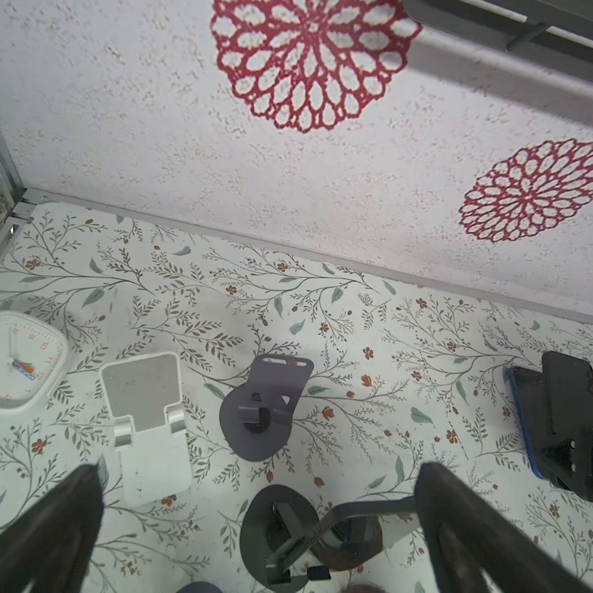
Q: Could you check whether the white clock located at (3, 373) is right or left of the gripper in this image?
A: left
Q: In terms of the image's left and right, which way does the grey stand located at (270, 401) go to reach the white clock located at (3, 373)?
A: left
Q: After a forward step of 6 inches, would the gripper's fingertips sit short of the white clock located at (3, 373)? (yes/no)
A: yes
